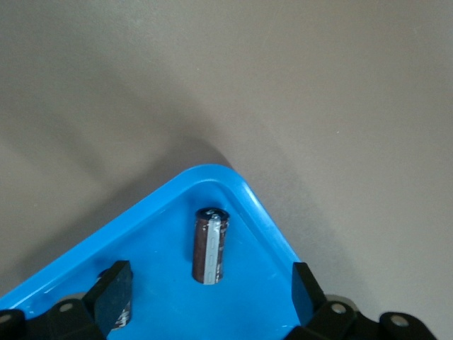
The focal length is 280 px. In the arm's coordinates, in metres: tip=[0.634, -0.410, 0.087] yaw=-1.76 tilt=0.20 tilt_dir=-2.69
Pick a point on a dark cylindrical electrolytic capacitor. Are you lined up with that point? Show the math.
Dark cylindrical electrolytic capacitor: pixel (211, 224)
Spot straight below the gripper: (207, 232)
Error right in the image ≈ 0.004 m
Error up in the image ≈ 0.006 m
Image right, in the arm's axes = (cos(yaw), sin(yaw)) = (cos(-1.76), sin(-1.76)) = (-0.188, -0.982)
Image up, in the arm's axes = (-sin(yaw), cos(yaw)) = (0.982, -0.188)
Move = error right × image right + error up × image up = 0.004 × (-0.188, -0.982) + 0.006 × (0.982, -0.188) = (0.005, -0.005) m
Target = tip + move = (0.634, -0.410) + (0.005, -0.005) = (0.639, -0.415) m
Length of the move = √(0.005² + (-0.005)²) = 0.007 m
Lined up (within 0.02 m)? 0.007 < 0.02, so yes
